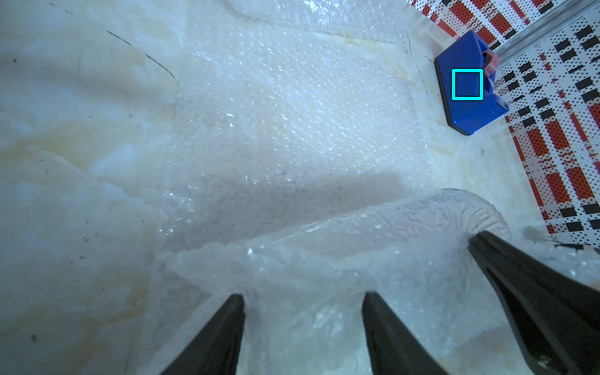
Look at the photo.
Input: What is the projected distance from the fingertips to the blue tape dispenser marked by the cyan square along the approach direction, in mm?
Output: I'd say 317 mm.
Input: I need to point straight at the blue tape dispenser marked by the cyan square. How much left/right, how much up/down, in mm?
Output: I'd say 273 mm to the right and 71 mm up.
